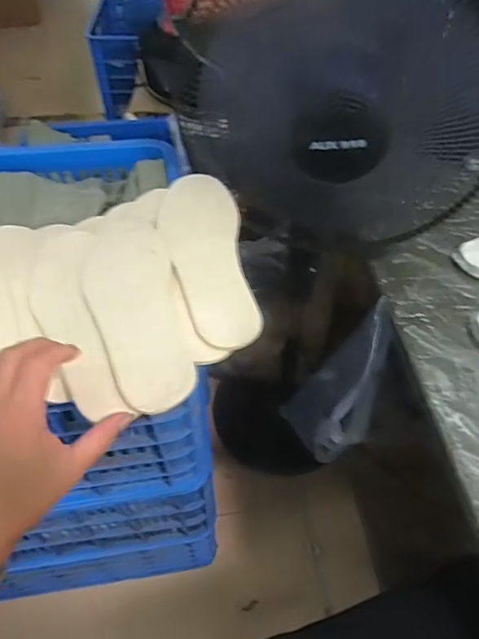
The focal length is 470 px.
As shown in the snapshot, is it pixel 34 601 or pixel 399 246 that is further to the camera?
pixel 34 601

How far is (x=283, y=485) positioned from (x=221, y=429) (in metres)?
0.23

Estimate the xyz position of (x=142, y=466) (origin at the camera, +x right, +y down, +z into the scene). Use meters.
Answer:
(-0.126, 0.192, 0.610)

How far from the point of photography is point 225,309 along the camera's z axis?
466 millimetres

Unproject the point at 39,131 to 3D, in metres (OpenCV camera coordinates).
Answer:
(-0.523, -0.491, 1.220)

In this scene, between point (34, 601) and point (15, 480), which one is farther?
point (34, 601)

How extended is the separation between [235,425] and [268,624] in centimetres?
49.1

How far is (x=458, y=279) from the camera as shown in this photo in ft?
2.25

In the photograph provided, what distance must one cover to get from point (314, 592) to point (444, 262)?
82.1 centimetres

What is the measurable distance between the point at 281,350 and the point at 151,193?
0.60 metres

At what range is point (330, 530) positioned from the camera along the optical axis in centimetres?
114.1

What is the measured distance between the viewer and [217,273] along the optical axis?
49.7 centimetres

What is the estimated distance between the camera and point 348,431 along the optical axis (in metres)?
0.71

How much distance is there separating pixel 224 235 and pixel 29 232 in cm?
23.9

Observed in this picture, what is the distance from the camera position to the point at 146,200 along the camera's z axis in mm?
592

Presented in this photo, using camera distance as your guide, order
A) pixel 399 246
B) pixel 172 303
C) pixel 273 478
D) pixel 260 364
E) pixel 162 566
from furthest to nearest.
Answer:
1. pixel 273 478
2. pixel 260 364
3. pixel 162 566
4. pixel 399 246
5. pixel 172 303

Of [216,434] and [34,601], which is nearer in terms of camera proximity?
[34,601]

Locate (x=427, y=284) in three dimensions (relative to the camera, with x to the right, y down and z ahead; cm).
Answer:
(26.6, -5.0, 66.2)

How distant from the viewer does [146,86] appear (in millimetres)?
1273

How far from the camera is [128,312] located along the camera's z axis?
0.46m

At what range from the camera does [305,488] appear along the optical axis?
123.5 cm

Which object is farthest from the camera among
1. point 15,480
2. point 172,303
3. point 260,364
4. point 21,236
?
point 260,364

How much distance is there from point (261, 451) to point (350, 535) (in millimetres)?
322
